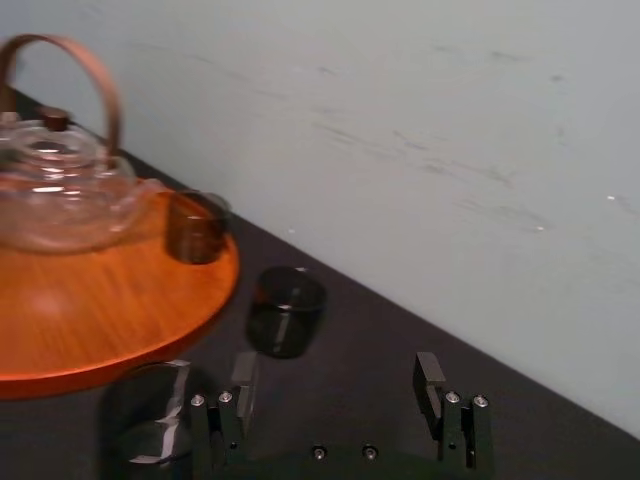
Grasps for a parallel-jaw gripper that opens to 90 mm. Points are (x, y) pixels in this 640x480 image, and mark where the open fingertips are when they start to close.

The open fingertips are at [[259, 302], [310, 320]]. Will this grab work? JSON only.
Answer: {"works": false, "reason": "too_narrow"}

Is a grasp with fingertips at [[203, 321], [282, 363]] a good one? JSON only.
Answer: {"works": false, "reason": "misses"}

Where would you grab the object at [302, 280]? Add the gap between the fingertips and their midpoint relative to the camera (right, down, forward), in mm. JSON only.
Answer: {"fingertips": [[241, 296], [328, 325]], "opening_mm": 86, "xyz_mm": [-35, 61, 369]}

